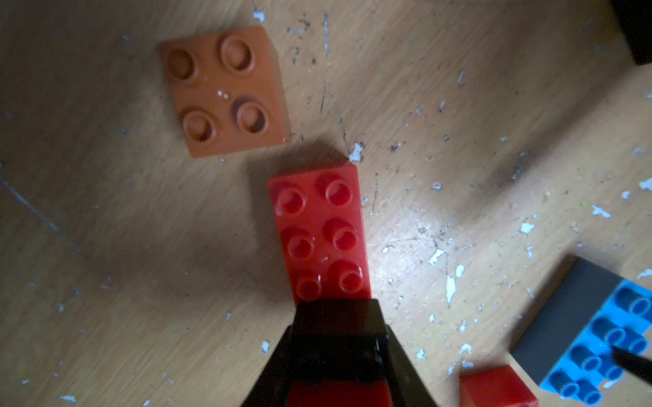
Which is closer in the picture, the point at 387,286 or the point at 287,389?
the point at 287,389

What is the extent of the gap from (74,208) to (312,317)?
10.1cm

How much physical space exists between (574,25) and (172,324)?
0.205 metres

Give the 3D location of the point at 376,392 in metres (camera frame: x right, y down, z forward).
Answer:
(0.013, 0.055, 0.072)

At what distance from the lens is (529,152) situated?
99mm

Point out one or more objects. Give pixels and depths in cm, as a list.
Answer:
- long red brick (321, 229): 8.4 cm
- orange-brown brick (224, 92): 6.9 cm

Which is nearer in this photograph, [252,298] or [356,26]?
[356,26]

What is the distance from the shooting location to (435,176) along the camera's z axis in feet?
0.323

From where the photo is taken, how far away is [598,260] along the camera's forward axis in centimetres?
12.0

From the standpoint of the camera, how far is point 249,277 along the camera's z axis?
10.4cm

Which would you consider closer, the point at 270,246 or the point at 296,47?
the point at 296,47

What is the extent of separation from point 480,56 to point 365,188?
2.49 inches

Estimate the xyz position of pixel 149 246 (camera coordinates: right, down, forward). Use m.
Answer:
(-0.078, 0.016, 0.096)

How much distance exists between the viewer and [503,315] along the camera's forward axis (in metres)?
0.124

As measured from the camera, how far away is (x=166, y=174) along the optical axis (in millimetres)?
89

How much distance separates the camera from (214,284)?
104 millimetres

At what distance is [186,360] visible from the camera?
114mm

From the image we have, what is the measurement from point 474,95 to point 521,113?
0.022 m
